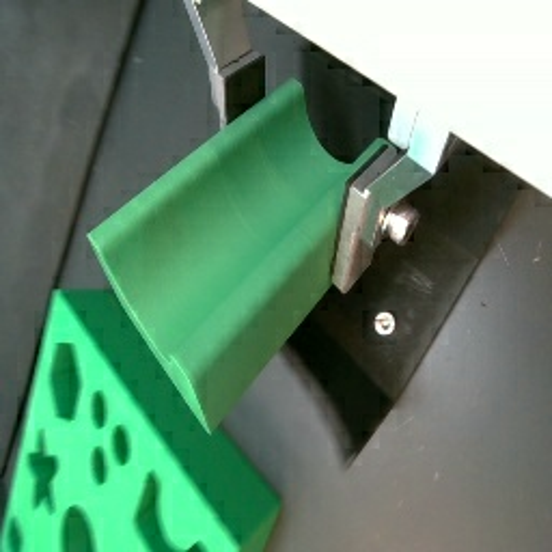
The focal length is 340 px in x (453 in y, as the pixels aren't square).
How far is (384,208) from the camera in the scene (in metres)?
0.11

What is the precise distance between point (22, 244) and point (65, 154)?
92mm

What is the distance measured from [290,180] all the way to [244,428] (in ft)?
0.49

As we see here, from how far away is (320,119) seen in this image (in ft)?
0.66

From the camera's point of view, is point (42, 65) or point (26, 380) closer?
point (42, 65)

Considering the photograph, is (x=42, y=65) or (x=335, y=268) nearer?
(x=335, y=268)

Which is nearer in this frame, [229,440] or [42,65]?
[229,440]

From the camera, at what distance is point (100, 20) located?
30.8cm

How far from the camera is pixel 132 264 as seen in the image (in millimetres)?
122

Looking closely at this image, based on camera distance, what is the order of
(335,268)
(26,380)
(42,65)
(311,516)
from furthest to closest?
(26,380), (42,65), (311,516), (335,268)

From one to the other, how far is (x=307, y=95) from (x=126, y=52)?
0.22 meters

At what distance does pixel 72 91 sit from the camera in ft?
1.06

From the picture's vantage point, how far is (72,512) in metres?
0.28

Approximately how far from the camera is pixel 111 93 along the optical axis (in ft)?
1.08

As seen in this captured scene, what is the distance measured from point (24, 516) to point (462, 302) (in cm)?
39.5

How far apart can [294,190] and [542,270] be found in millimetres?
120

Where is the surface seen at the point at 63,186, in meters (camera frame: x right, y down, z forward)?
(-0.215, -0.072, 0.349)

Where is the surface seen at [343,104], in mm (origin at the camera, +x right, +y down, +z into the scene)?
(40, -71, 182)

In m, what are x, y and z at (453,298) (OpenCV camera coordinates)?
(0.094, 0.008, 0.170)

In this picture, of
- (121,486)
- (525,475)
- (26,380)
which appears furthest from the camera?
(26,380)

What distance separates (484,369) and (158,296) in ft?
0.52

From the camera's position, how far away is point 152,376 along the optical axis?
10.44 inches

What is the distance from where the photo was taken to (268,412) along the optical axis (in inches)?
9.26
